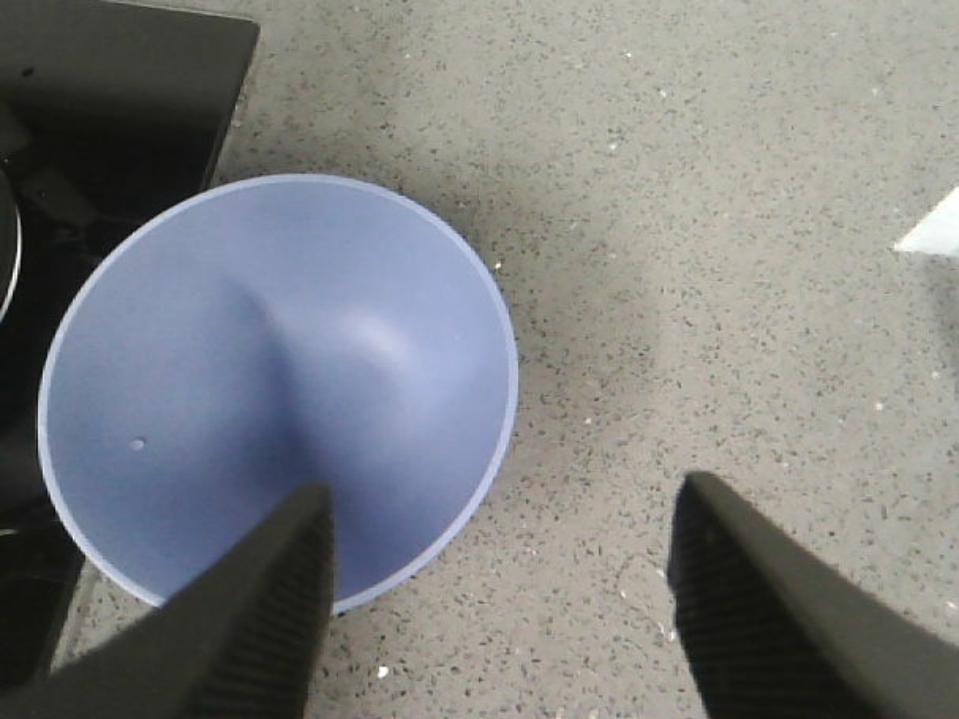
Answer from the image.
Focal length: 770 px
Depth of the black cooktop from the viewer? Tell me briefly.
It's 36.9 centimetres away.
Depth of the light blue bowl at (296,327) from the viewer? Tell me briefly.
It's 31.6 centimetres away.
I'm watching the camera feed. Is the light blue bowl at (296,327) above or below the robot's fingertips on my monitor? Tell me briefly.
The light blue bowl at (296,327) appears above the robot's fingertips in the photo.
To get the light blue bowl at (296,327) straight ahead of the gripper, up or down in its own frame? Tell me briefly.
Shift down.
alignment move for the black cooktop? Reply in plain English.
18.3 centimetres left and 4.4 centimetres up to line up with the black cooktop.
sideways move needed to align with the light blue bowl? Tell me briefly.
Maybe 8.6 centimetres left.
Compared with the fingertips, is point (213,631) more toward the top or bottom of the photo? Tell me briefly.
Point (213,631) is nearer the bottom of the photo than the fingertips.
